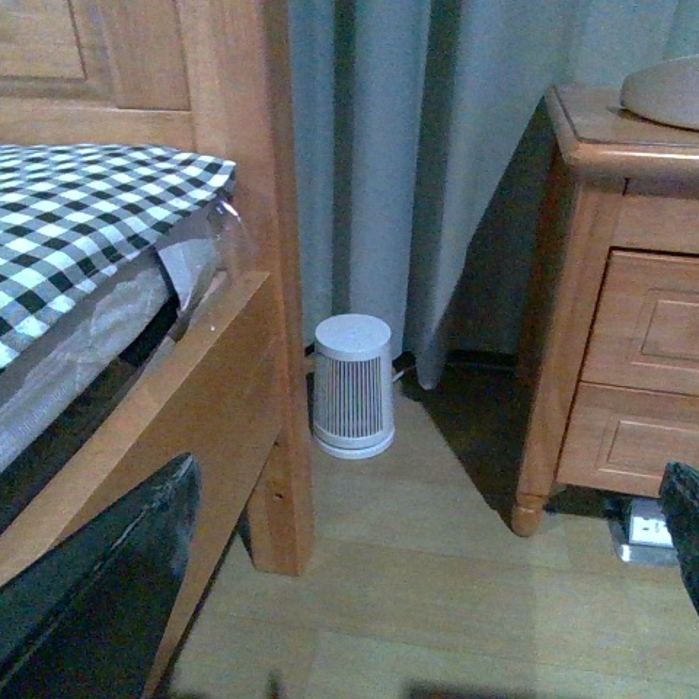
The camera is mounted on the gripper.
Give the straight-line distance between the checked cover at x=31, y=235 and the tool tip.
10.1 inches

